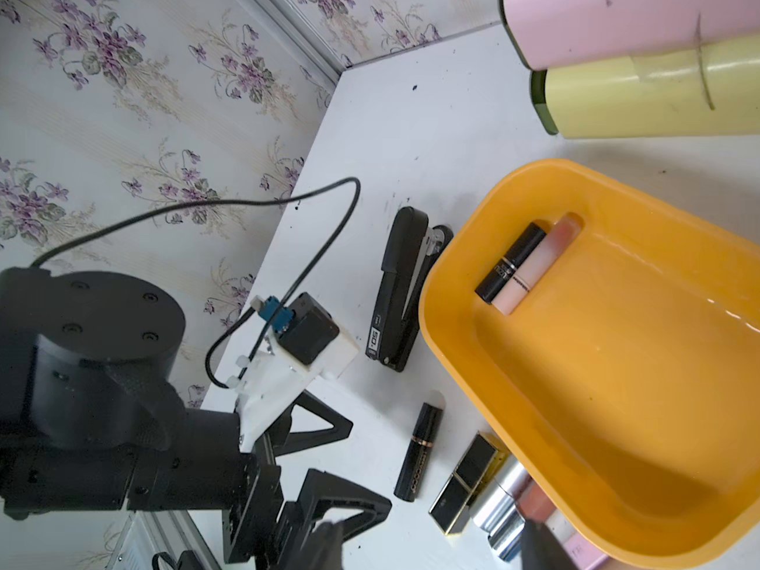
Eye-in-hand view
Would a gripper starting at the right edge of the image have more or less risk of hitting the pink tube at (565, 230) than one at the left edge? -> more
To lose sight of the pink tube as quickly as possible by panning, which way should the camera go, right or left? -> left
